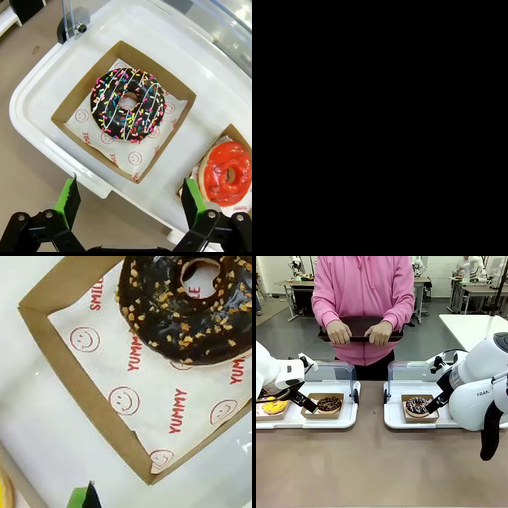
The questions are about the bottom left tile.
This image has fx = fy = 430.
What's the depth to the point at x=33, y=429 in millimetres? Somewhere near 274 millimetres.
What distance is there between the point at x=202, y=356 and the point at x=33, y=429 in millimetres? I'd say 124 millimetres.
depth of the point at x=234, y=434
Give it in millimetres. Maybe 233 millimetres.
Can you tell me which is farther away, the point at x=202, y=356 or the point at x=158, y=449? The point at x=158, y=449 lies farther out.
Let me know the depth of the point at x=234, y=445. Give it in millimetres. 232 millimetres, roughly.
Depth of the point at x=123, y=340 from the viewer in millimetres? It's about 257 millimetres away.
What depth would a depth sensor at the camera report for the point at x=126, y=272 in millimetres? It's 228 millimetres away.
